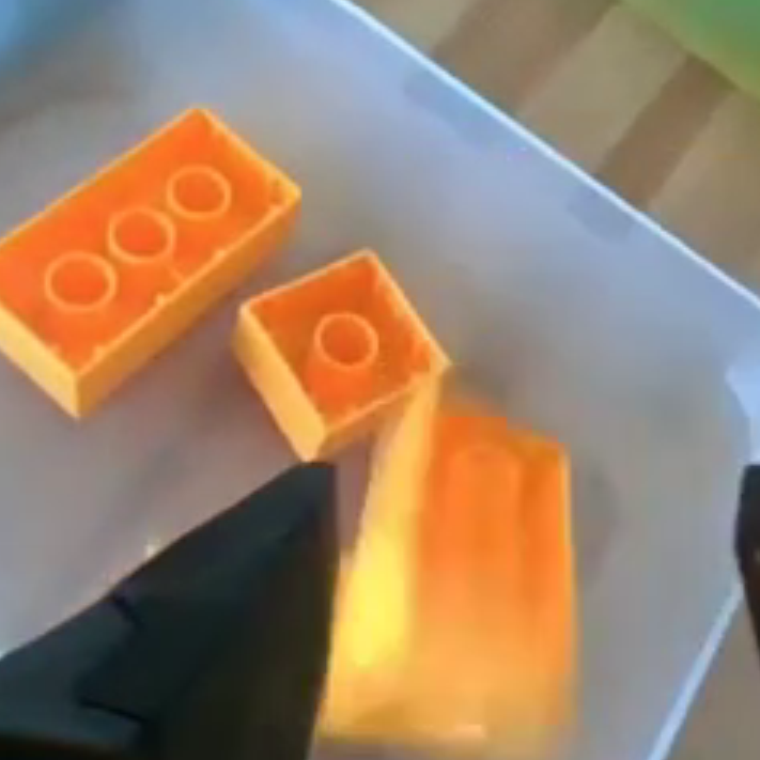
The orange block @ (x=104, y=277) length? 6 cm
What does the orange block @ (x=104, y=277) measure across? 3 cm
